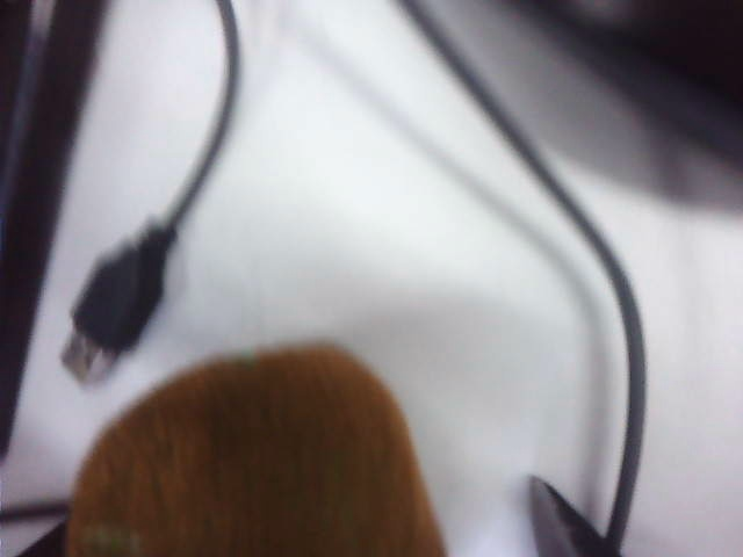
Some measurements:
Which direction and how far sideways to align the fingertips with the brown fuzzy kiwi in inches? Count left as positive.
+0.3

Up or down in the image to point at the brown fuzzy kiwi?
up

